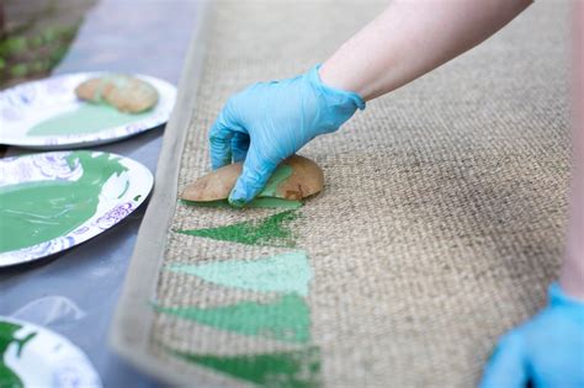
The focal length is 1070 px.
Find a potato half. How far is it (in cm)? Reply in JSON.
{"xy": [277, 185], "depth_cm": 88.7}
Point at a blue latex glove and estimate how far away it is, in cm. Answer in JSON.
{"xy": [275, 126], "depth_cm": 86.9}
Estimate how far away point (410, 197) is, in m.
0.89
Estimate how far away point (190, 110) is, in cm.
107.6
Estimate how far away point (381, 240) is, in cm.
82.7
